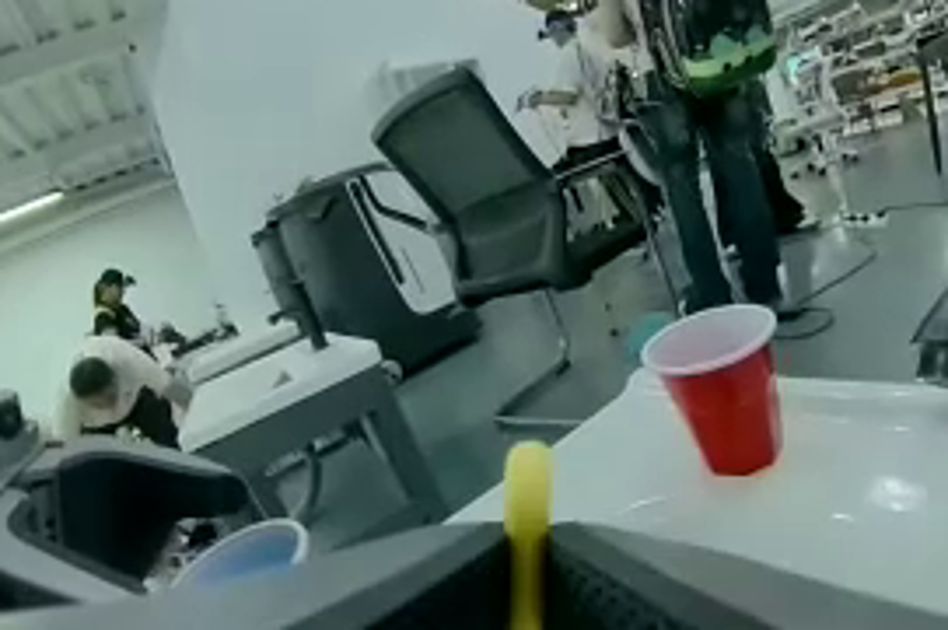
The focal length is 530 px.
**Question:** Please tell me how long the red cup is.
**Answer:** approx. 9.1 cm

